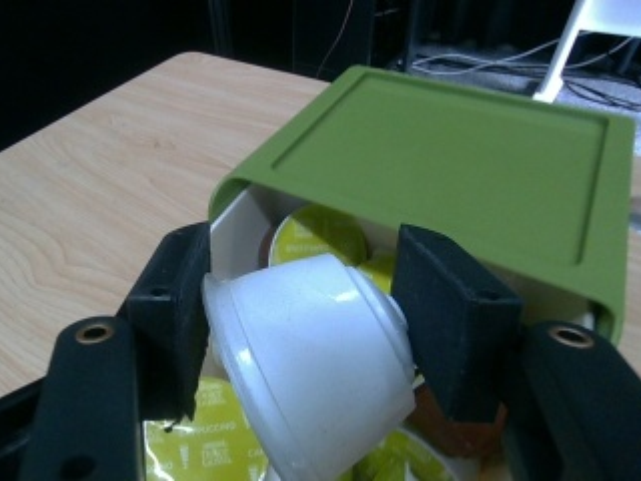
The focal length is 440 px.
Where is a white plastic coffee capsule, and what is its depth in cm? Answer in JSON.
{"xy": [317, 365], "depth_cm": 7.8}
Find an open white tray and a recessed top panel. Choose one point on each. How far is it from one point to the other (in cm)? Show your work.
Open white tray: at (237, 227), depth ≈ 19.5 cm
Recessed top panel: at (445, 151), depth ≈ 19.3 cm
Gap in the image plane ≈ 9.8 cm
Depth gap = 19.5 - 19.3 = 0.2 cm
Straight-line distance = √(gap in the image plane² + depth gap²) = √(9.8² + 0.2²) = 9.8 cm
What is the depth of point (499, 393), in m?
0.074
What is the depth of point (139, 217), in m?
0.366
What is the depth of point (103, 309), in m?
0.300
